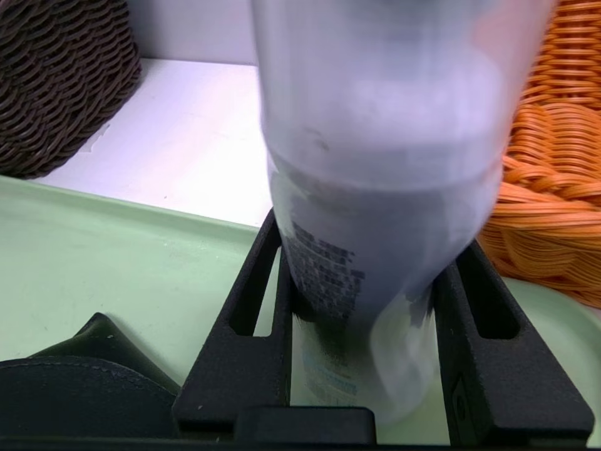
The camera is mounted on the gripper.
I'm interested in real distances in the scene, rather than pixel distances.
The spot at pixel (124, 118) and the spot at pixel (513, 252) are 28 centimetres apart.
From the lens, the spot at pixel (192, 304) is about 19 centimetres away.
Seen from the camera, the spot at pixel (513, 252) lies at a depth of 14 centimetres.
Along the camera's viewing axis, the spot at pixel (164, 267) is 20 centimetres out.
Of the spot at pixel (121, 51) and the spot at pixel (151, 319), the camera is farther from the spot at pixel (121, 51).
